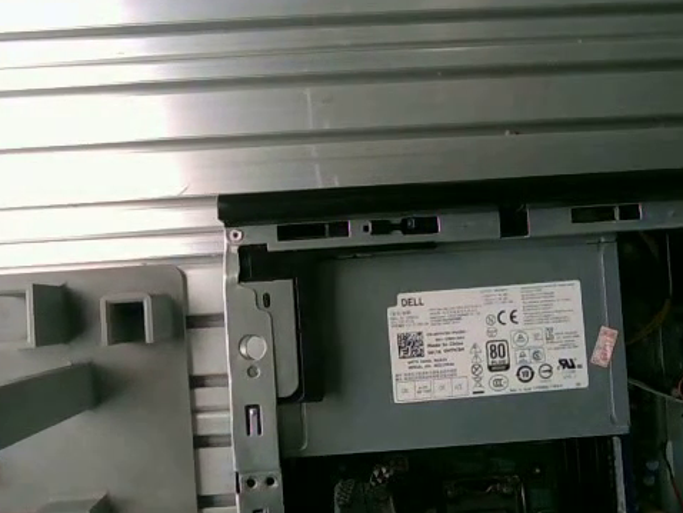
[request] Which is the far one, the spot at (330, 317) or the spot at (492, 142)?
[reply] Probably the spot at (492, 142).
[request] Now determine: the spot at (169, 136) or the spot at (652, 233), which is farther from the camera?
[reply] My answer is the spot at (169, 136).
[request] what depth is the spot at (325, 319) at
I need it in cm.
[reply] I'd estimate 21.9 cm.
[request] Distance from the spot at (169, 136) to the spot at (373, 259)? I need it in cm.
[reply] It comes to 22.1 cm.
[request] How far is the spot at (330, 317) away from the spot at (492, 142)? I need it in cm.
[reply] The distance is about 22.5 cm.
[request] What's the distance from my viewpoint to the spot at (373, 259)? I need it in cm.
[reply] Maybe 22.2 cm.
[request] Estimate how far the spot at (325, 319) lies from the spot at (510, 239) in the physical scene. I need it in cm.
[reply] Around 7.8 cm, point to point.
